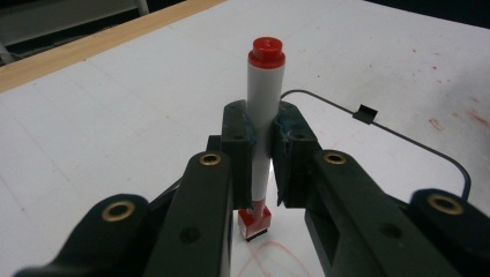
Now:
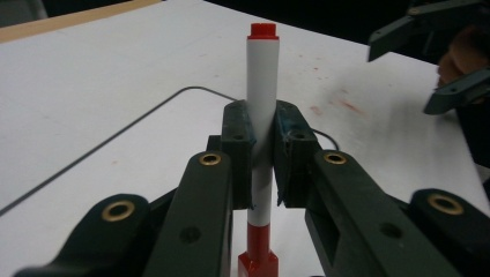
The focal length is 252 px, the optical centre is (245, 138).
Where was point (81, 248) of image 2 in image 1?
on the gripper
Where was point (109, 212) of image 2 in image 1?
on the gripper
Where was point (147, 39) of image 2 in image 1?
[247, 33]
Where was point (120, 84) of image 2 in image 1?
[226, 84]
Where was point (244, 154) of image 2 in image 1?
on the gripper
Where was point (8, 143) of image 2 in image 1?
[143, 139]
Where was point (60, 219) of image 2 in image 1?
hidden
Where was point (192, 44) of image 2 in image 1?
[291, 37]
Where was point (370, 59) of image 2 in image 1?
out of view
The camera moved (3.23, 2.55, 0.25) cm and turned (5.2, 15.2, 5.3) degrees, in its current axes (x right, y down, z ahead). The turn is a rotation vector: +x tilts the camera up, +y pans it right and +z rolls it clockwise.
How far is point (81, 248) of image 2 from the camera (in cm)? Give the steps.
In image 1: it moves with the camera, so can't triangulate
Estimated depth ≈ 4.9 cm
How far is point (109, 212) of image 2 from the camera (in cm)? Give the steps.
In image 1: it moves with the camera, so can't triangulate
Estimated depth ≈ 5.9 cm
